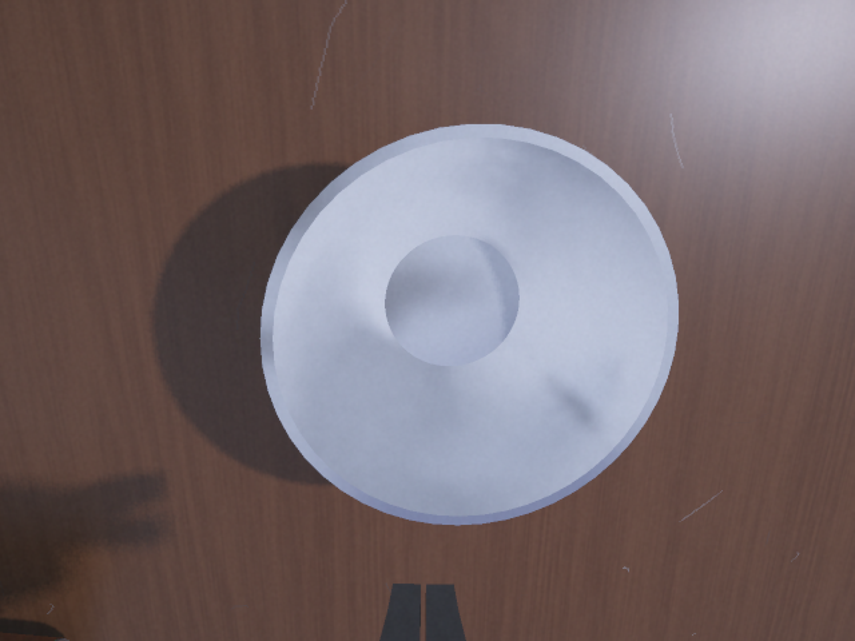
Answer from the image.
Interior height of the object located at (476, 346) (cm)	3.8 centimetres
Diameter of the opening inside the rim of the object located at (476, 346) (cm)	9.6 centimetres
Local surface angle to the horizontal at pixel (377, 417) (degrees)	53°
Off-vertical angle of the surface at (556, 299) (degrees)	39°
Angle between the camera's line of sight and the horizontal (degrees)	72°
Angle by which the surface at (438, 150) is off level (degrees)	64°
